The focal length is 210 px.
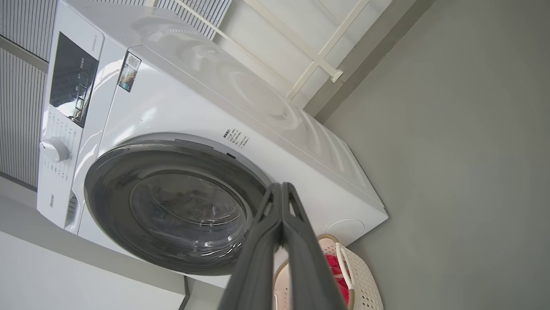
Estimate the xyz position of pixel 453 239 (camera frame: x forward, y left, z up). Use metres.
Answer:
(0.421, -0.372, -0.137)

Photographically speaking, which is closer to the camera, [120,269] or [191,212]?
[191,212]

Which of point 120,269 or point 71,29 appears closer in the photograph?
point 71,29

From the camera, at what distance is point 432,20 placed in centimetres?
83.9

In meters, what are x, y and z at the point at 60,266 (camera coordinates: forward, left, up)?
(1.383, 1.466, -0.642)

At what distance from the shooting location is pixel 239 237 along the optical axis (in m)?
0.595

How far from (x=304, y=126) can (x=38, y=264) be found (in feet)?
6.454

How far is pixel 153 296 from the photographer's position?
1.597 metres

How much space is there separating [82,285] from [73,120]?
1703 mm

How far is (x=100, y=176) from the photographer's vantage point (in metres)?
0.421

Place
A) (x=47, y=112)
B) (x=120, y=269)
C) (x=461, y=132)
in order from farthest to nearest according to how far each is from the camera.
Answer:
(x=120, y=269) → (x=461, y=132) → (x=47, y=112)

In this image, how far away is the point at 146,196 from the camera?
21.78 inches

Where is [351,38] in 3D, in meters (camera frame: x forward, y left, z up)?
(1.220, -0.458, 0.796)

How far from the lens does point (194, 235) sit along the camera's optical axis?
0.648 m

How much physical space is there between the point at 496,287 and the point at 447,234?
12.6 cm

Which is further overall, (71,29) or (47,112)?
(47,112)

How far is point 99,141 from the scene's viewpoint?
1.387 ft

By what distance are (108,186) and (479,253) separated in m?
0.752

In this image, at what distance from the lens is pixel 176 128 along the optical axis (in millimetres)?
405

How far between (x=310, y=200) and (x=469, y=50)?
0.684 m

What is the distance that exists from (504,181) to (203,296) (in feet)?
5.342

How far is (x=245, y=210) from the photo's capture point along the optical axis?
21.39 inches

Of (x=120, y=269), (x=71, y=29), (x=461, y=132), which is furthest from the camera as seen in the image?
(x=120, y=269)
